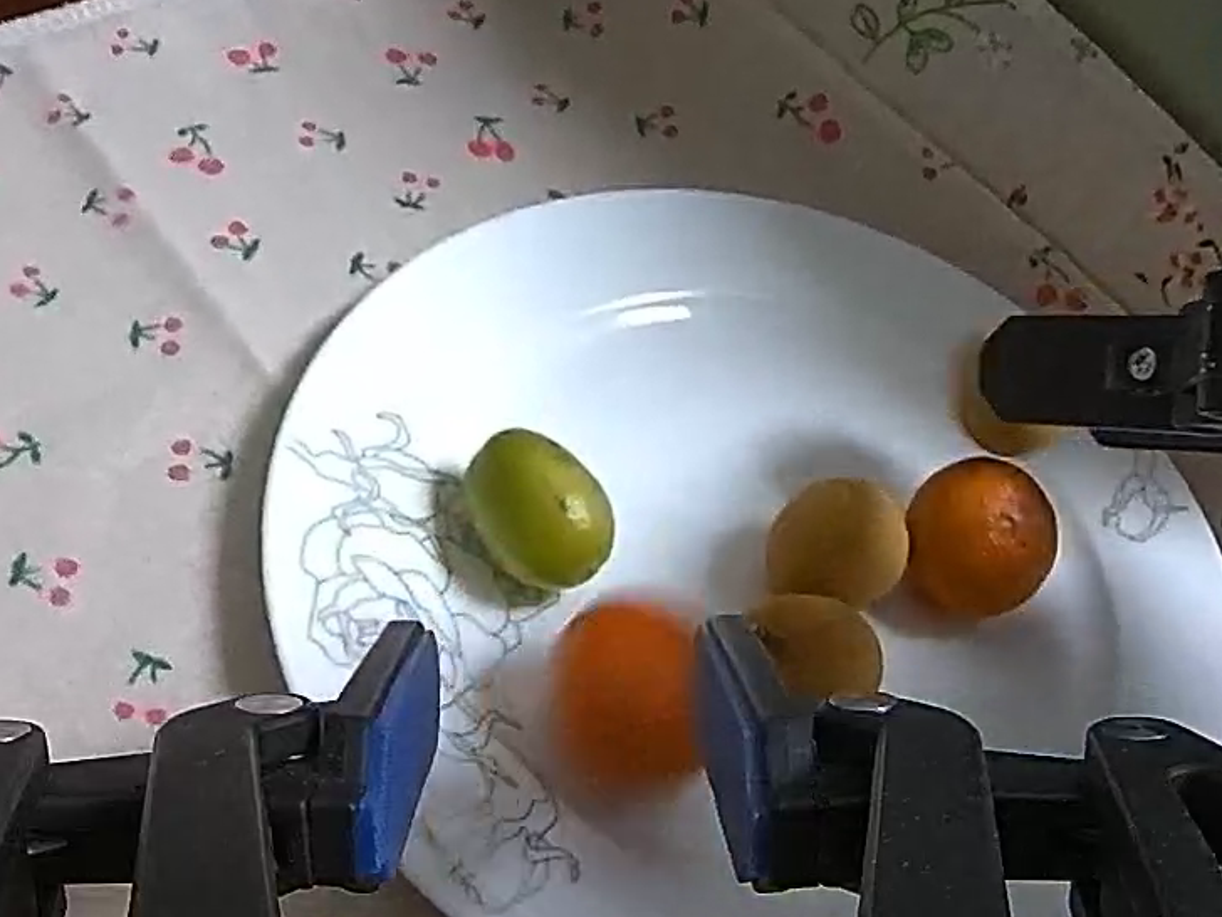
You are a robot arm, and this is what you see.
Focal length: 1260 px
How far into the scene is the tan fruit at (836, 539), counting from the camera? (in cm) Round it. Digits only. Answer: 22
between the white plate and the green fruit at (537, 509) which is further from camera Answer: white plate
To pick up the green fruit at (537, 509), how wide is it across? (in cm) Round it. Digits only. Answer: 3
